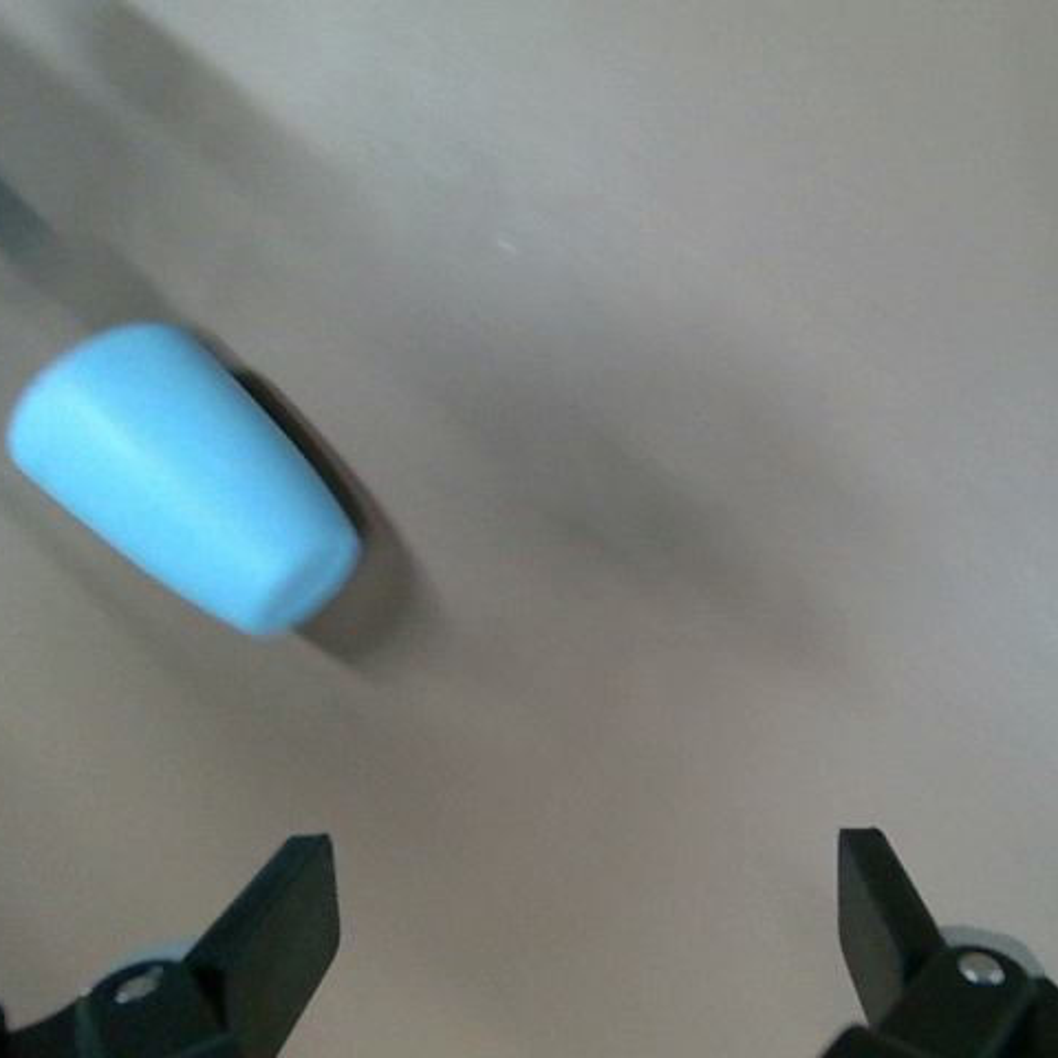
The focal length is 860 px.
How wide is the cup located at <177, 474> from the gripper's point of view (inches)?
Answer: About 2.7 inches across.
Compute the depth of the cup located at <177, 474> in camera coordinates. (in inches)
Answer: Somewhere near 11.1 inches.
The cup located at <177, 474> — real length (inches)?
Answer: About 4.8 inches, I think.
